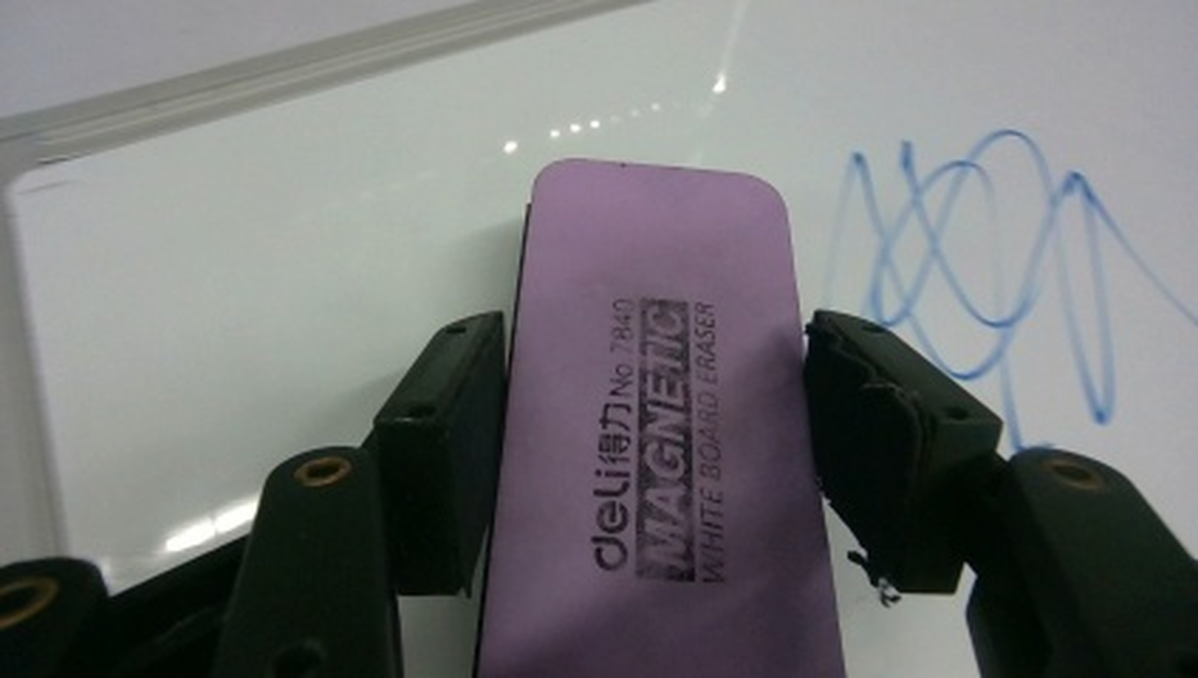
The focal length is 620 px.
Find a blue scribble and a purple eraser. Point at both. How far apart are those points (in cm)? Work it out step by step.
Blue scribble: at (899, 275), depth ≈ 15.2 cm
Purple eraser: at (659, 572), depth ≈ 7.7 cm
Difference across the image ≈ 8.1 cm
Depth difference = 15.2 - 7.7 = 7.5 cm
Straight-line distance = √(difference across the image² + depth difference²) = √(8.1² + 7.5²) = 11.0 cm
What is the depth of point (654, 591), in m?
0.076
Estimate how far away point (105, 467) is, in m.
0.115
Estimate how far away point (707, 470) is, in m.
0.083
